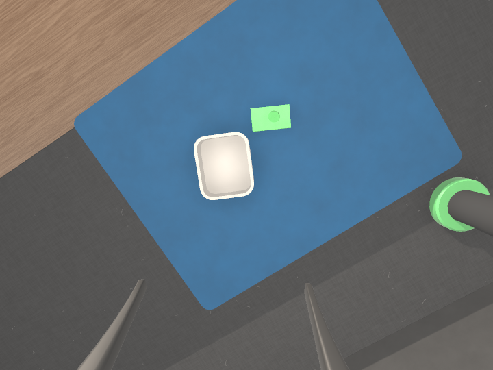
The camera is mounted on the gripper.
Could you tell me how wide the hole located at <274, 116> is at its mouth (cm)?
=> 1.9
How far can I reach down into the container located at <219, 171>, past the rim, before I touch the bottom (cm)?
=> 3.1
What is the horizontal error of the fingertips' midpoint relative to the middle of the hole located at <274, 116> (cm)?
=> 11.8
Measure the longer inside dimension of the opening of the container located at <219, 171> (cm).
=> 9.5
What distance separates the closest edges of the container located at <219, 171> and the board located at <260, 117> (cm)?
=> 1.4
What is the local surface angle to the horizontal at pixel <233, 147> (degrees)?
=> 0
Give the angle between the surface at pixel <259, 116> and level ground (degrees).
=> 0
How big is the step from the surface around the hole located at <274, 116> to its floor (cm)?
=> 0.7
